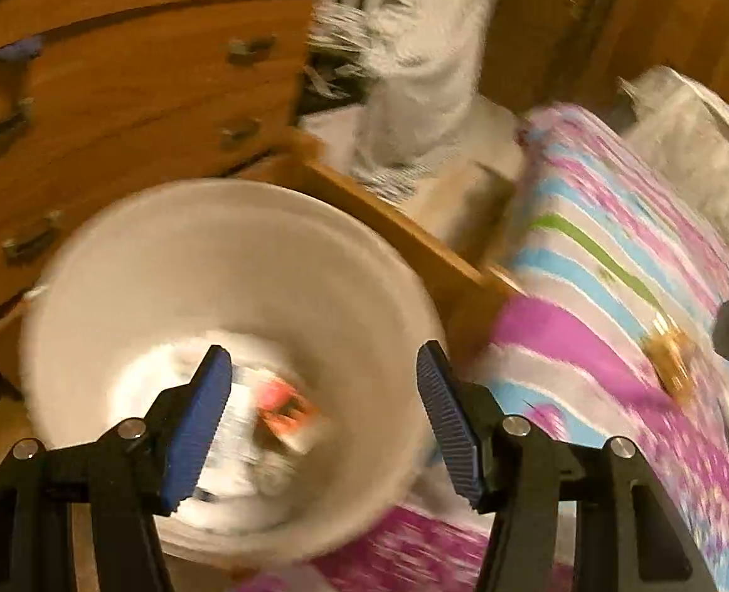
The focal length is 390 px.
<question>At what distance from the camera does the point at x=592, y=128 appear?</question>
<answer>Close to 0.895 m.</answer>
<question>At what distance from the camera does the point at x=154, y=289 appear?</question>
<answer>Close to 0.270 m.</answer>
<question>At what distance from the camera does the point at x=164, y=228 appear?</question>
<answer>Close to 0.245 m.</answer>
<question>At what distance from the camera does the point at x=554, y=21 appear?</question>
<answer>Close to 1.771 m.</answer>
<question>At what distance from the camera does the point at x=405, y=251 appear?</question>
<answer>Close to 0.320 m.</answer>
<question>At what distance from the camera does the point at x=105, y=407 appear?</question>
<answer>Close to 0.243 m.</answer>
